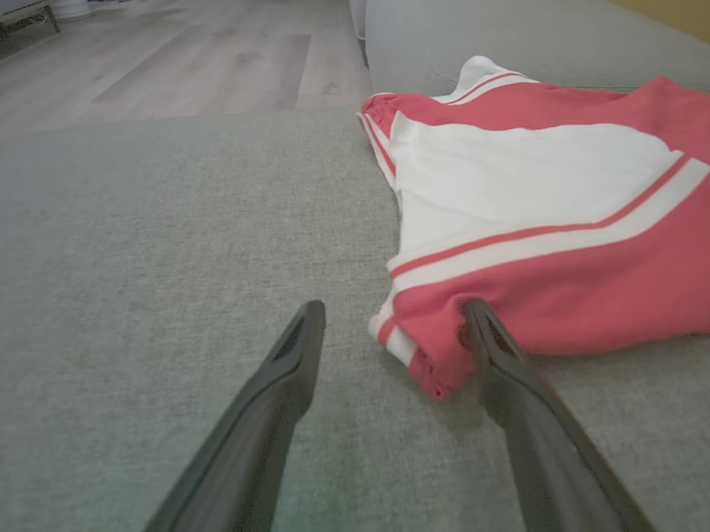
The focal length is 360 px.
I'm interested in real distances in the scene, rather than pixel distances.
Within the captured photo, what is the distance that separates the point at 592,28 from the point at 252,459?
0.708 metres

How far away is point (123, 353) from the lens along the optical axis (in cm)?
12.2

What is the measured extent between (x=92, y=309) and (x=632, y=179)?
228 millimetres

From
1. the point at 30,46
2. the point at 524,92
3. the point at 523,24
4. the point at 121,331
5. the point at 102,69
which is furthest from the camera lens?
the point at 30,46

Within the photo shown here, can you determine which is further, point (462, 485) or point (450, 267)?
point (450, 267)

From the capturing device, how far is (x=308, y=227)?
0.160 metres

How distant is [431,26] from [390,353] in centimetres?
64.9

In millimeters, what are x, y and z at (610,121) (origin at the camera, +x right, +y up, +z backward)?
(164, 94, -217)

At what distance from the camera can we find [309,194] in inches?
7.05

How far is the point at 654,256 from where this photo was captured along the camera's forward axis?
0.118 m

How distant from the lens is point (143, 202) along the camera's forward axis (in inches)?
7.35

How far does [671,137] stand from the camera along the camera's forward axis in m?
0.198

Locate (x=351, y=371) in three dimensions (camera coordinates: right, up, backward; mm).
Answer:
(-1, -32, -109)

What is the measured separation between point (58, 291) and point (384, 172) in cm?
14.7

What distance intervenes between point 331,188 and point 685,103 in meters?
0.272

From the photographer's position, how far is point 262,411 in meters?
0.068

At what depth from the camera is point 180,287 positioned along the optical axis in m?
0.141

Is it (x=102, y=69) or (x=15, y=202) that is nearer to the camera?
(x=15, y=202)

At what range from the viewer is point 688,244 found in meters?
0.120

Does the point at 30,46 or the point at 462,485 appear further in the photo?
the point at 30,46

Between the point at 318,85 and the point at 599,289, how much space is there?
1456mm

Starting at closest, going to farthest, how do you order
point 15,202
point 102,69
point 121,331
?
point 121,331 → point 15,202 → point 102,69

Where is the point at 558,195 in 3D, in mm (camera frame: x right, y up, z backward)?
(89, 31, -151)
